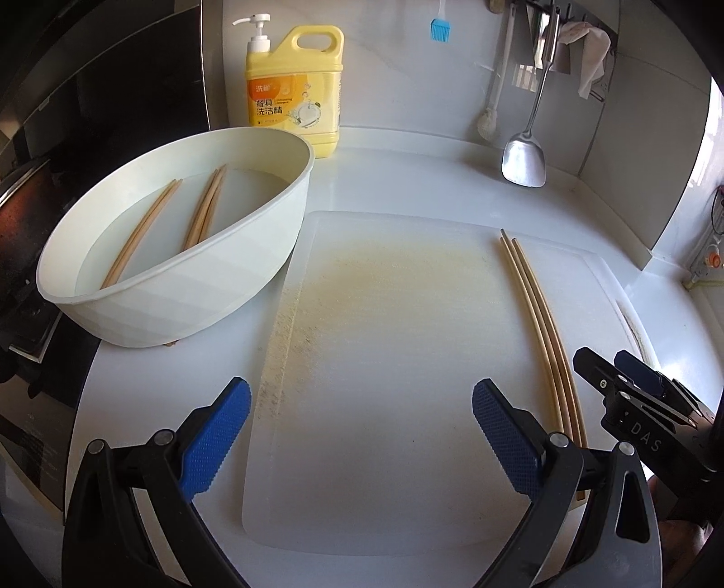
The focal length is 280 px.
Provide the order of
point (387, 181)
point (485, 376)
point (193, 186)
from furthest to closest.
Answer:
point (387, 181), point (193, 186), point (485, 376)

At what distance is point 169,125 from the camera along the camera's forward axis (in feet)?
0.958

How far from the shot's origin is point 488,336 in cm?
17.7

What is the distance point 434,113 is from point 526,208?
22.8 cm

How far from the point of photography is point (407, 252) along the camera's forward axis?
22.8 centimetres

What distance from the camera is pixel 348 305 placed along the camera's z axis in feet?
0.614

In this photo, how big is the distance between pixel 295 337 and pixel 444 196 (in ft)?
0.870

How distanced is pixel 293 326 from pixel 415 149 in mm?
408

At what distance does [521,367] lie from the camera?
162 mm

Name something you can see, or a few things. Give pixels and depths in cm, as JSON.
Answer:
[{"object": "white cutting board", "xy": [398, 362], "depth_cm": 16.2}, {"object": "basin", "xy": [181, 281], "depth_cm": 12.3}]

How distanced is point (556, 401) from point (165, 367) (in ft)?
0.874

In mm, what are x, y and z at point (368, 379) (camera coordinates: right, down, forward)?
(3, 43, 154)

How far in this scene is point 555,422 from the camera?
5.31 inches

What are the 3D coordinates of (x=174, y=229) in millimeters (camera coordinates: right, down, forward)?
(-182, -72, 218)

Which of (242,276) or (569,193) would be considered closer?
(242,276)

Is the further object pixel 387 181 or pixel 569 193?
pixel 569 193

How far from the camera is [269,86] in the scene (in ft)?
0.898

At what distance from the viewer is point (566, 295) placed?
0.699ft
